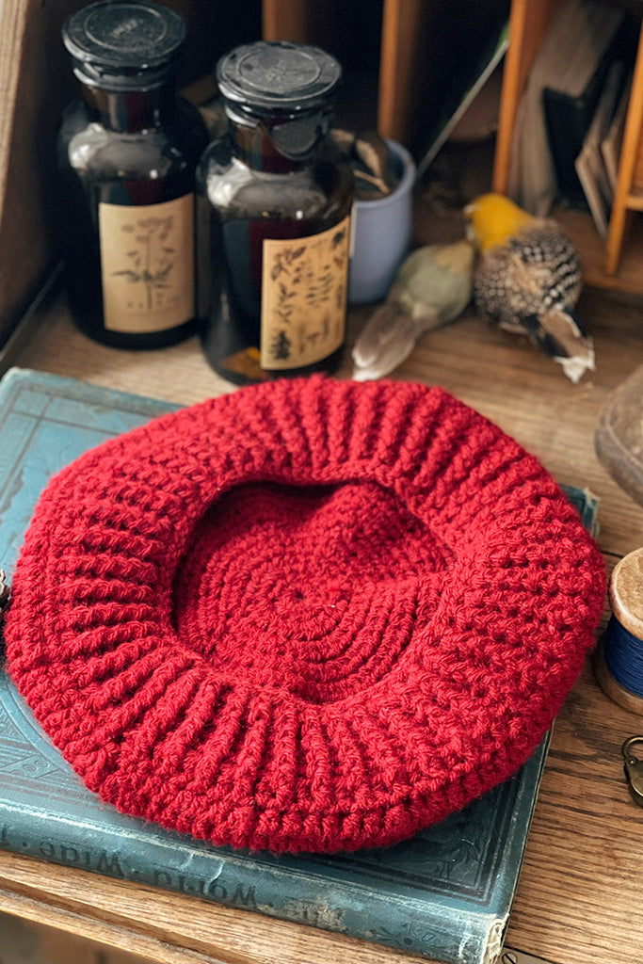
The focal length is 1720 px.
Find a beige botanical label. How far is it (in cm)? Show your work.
Pixel: (304, 297)
Edge pixels: (286, 367), (319, 234)
Size in the image = √((319 - 286)² + (367 - 234)²) = 137 px
True size ≈ 6.3 cm
Depth = focal length × true size / size in the image = 1720 × 6.3 / 137 = 79.1 cm
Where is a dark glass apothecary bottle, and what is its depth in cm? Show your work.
Pixel: (276, 215)
Edge pixels: (276, 374), (279, 44)
Size in the image = √((279 - 276)² + (374 - 44)²) = 330 px
True size ≈ 14.5 cm
Depth = focal length × true size / size in the image = 1720 × 14.5 / 330 = 75.6 cm
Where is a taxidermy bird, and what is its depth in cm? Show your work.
Pixel: (528, 280)
Edge pixels: (482, 195), (580, 376)
Size in the image = √((580 - 482)² + (376 - 195)²) = 206 px
True size ≈ 9.9 cm
Depth = focal length × true size / size in the image = 1720 × 9.9 / 206 = 82.7 cm
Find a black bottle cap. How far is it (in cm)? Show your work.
Pixel: (278, 76)
Edge pixels: (217, 75), (340, 77)
Size in the image = √((340 - 217)² + (77 - 75)²) = 123 px
True size ≈ 5.2 cm
Depth = focal length × true size / size in the image = 1720 × 5.2 / 123 = 72.7 cm
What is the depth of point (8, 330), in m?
0.822
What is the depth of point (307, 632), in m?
0.674
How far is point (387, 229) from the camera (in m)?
0.843
